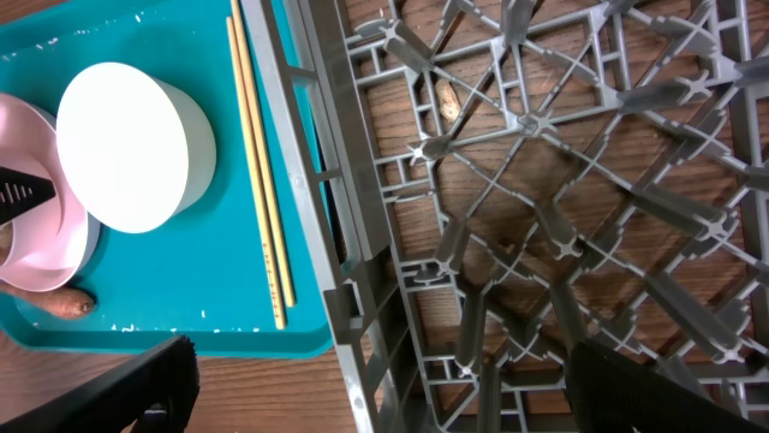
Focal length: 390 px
Prompt: I need to center on the carrot located at 65,301. Shift left or right?
A. right
B. left
Response: B

Prompt: Tell me the along-axis distance from the gripper's tips to the carrot located at 65,301.
A. 55.7 cm
B. 22.5 cm
C. 14.3 cm
D. 35.4 cm
Response: B

Prompt: Can you see if the round pale pinkish-white plate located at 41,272 is left of the fingertips?
A. No
B. Yes
Response: B

Prompt: In the direction the fingers point, how far is the round pale pinkish-white plate ahead of the jaws?
A. 49.1 cm
B. 25.0 cm
Response: B

